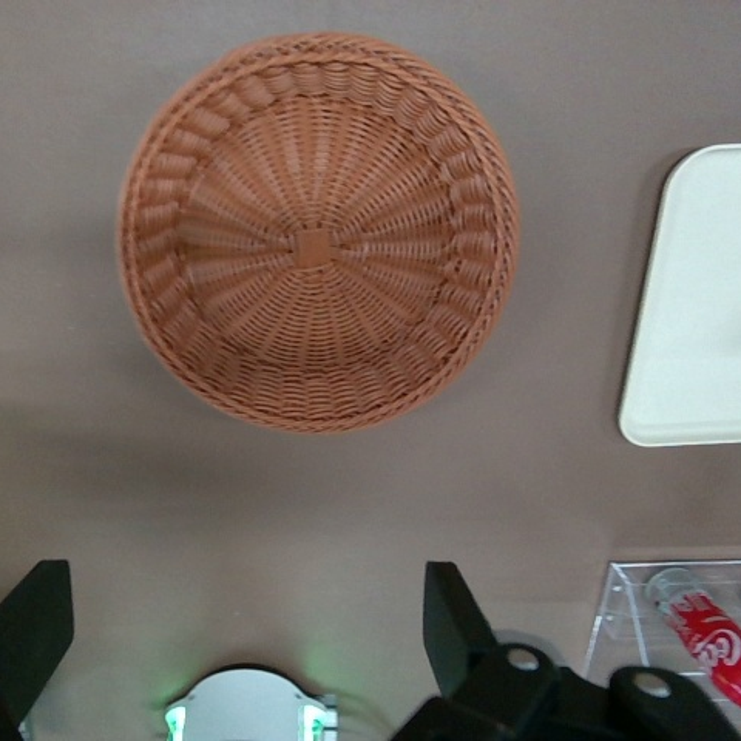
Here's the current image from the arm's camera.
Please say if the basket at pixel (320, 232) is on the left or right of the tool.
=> Right.
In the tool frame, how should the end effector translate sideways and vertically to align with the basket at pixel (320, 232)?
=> 3.2 cm right, 11.4 cm up.
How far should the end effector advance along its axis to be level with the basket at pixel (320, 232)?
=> 33.2 cm.
